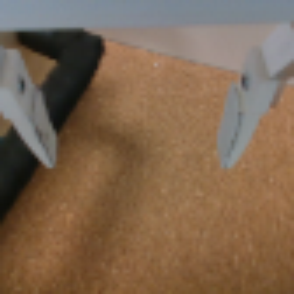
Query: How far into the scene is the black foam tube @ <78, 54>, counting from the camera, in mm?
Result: ~296 mm
